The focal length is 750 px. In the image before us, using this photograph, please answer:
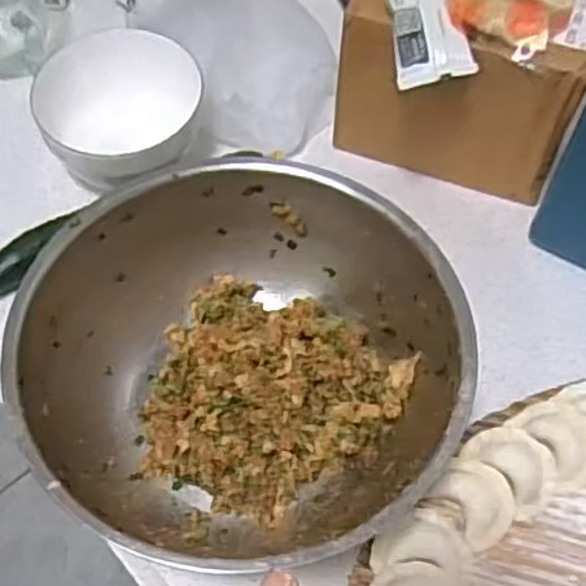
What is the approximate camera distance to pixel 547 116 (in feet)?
1.826

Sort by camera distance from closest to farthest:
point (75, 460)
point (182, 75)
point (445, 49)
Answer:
point (75, 460)
point (445, 49)
point (182, 75)

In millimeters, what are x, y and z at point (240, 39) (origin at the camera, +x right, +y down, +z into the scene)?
(-46, -204, 689)

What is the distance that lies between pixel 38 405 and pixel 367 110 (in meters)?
0.334

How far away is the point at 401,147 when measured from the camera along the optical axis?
0.627m

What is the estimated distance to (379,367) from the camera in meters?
0.525

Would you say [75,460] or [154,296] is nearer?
[75,460]

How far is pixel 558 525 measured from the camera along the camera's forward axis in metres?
0.460

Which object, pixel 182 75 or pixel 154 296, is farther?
pixel 182 75

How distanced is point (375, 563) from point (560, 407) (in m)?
0.158

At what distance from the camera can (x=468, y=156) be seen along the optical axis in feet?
2.005

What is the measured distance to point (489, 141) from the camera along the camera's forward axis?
59.4 centimetres

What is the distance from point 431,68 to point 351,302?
0.154 metres

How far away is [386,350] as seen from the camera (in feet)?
1.730

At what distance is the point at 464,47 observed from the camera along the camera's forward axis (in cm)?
52.4

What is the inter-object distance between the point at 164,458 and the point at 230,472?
54 millimetres

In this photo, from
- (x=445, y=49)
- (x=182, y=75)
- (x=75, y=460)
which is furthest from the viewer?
(x=182, y=75)

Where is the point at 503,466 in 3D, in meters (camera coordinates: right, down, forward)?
(0.132, 0.111, 0.467)

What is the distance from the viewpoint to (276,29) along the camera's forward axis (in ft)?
2.271

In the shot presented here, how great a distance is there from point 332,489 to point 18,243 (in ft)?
0.968

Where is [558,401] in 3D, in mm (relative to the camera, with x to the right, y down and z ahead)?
(172, 74, 494)

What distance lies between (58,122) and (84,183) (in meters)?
0.051
